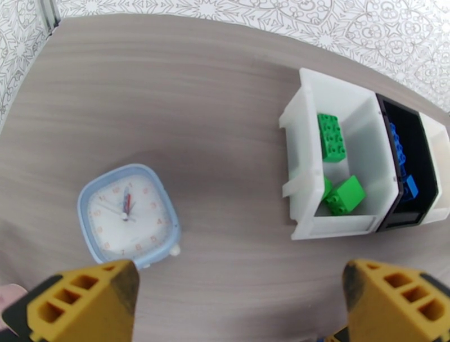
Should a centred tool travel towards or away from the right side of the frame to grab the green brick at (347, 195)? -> towards
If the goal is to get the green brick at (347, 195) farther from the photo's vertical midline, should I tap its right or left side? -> left
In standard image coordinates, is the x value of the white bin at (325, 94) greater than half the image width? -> yes
